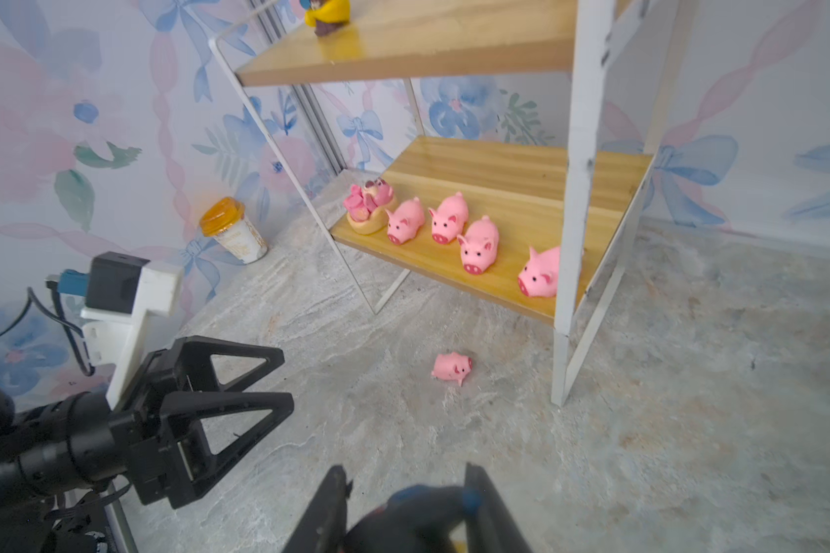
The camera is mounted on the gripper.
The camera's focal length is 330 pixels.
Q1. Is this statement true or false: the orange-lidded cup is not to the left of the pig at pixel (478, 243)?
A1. False.

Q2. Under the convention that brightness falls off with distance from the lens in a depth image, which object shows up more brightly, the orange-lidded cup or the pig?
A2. The pig.

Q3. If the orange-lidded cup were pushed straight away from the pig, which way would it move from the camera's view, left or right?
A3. Left.

